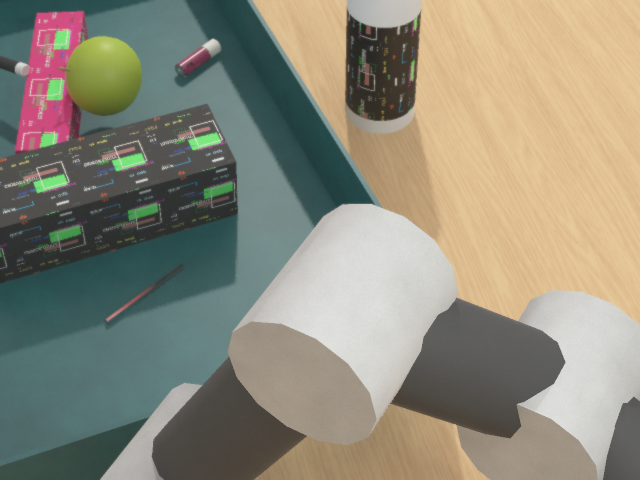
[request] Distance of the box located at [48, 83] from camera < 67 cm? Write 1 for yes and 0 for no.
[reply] 0
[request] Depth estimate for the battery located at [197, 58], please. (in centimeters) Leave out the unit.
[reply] 121.2
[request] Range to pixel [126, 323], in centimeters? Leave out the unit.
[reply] 100.6
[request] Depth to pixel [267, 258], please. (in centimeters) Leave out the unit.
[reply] 105.3
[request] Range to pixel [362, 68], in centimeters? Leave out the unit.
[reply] 111.4
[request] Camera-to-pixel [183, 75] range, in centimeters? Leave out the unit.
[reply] 120.7
